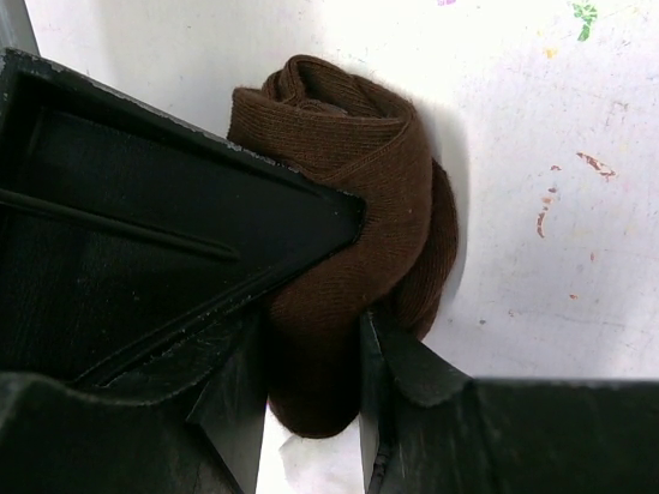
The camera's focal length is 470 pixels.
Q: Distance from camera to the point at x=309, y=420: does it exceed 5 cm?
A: yes
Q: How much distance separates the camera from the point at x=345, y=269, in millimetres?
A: 118 mm.
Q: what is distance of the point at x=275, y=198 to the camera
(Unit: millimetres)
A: Looks like 111 mm.
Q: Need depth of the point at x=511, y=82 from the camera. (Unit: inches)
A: Somewhere near 4.2 in.
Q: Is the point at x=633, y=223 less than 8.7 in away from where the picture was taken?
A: yes
